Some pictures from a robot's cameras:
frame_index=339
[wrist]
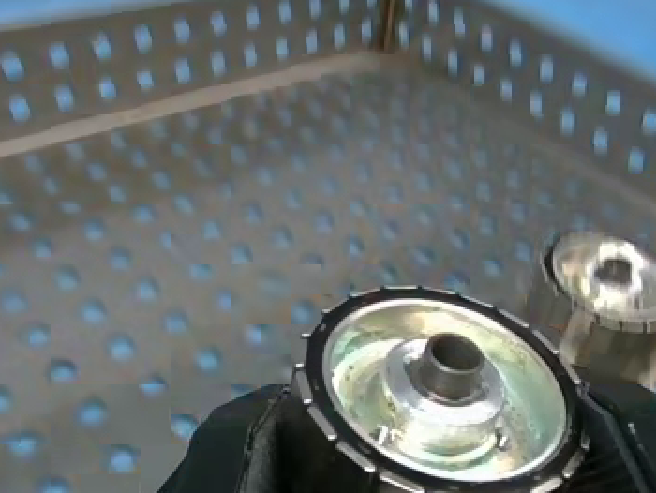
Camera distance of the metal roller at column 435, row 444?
0.087 m
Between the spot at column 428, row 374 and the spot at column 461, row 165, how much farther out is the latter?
0.199 m
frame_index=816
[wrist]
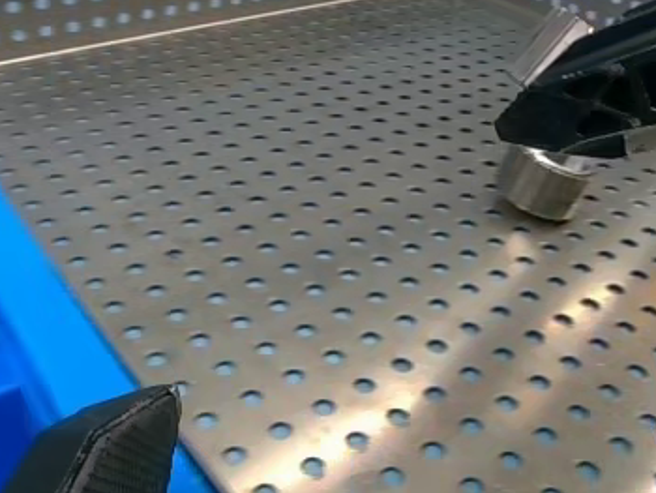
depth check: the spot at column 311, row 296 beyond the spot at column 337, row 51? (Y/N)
N
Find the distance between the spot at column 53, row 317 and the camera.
0.154 m
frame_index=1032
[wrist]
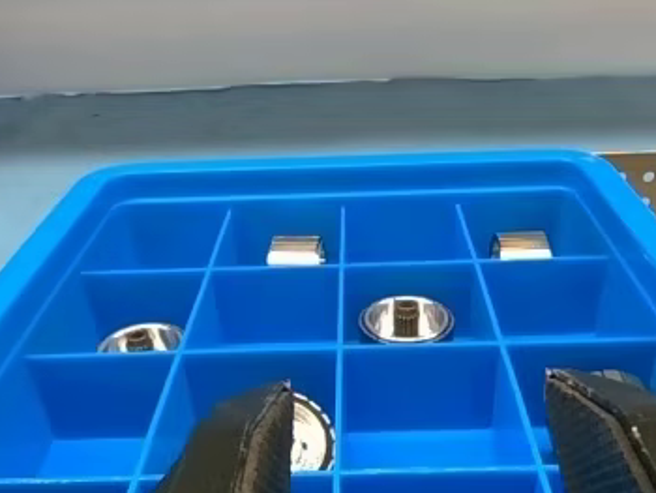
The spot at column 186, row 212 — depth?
0.347 m
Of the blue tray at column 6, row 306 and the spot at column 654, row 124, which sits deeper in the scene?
the spot at column 654, row 124
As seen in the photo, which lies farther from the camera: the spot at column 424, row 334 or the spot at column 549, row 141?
the spot at column 549, row 141
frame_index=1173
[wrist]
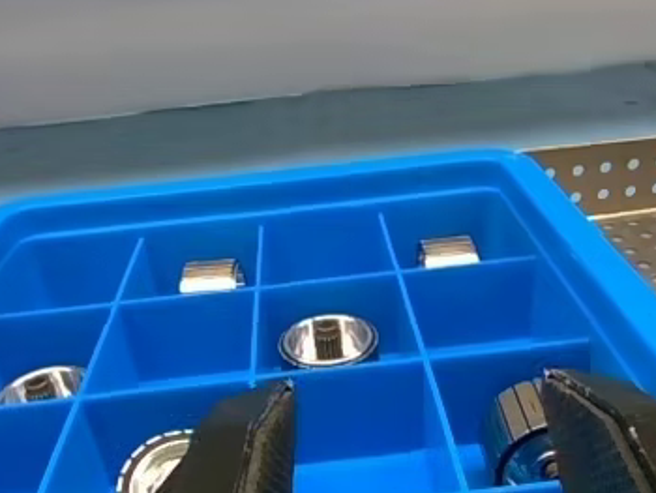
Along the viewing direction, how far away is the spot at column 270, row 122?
0.630 m
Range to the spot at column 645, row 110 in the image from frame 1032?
0.601 m
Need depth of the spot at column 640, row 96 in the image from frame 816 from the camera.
0.194 m
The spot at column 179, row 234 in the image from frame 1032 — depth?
0.347 m
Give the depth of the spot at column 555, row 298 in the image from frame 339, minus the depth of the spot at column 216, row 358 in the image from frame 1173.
-0.091 m
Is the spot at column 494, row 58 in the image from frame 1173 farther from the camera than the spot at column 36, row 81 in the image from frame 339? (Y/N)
Y
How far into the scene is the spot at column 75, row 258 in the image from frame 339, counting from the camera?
0.232 m
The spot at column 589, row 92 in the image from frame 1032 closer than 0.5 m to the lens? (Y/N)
N
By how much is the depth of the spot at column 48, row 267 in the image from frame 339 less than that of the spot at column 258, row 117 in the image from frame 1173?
0.418 m
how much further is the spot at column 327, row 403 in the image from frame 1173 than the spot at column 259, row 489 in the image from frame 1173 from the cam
0.150 m
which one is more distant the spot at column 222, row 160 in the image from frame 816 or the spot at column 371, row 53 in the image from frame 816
the spot at column 371, row 53 in the image from frame 816
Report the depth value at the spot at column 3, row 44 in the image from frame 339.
0.259 m
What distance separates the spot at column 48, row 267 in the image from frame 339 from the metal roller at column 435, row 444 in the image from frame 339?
0.172 m
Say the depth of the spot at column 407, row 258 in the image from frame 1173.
0.323 m
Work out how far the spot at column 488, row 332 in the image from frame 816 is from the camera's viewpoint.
0.246 m
